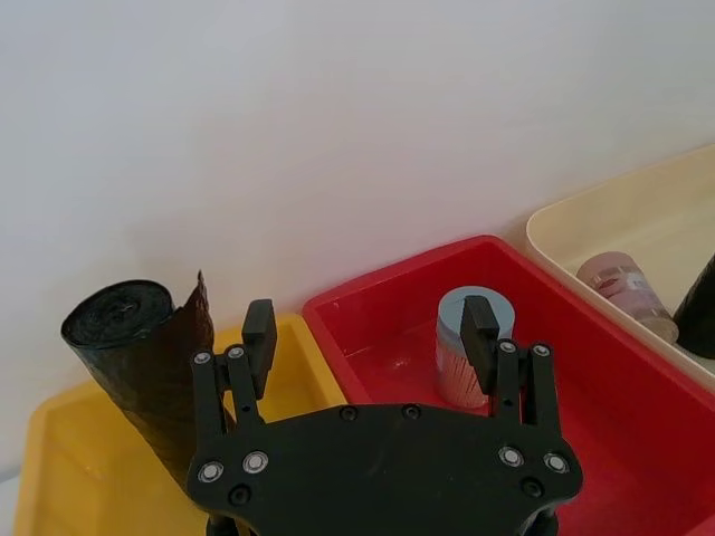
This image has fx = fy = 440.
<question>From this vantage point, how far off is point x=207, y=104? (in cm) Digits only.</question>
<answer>24.2</answer>
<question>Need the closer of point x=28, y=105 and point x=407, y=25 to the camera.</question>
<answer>point x=28, y=105</answer>
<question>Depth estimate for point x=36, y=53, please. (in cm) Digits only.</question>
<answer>19.9</answer>
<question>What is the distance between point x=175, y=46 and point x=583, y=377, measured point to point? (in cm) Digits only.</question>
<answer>33.5</answer>
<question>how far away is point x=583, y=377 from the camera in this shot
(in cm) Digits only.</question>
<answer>31.8</answer>
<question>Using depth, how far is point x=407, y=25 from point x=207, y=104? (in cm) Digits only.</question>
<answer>13.0</answer>
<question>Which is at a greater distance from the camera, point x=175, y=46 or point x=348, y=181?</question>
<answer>point x=348, y=181</answer>
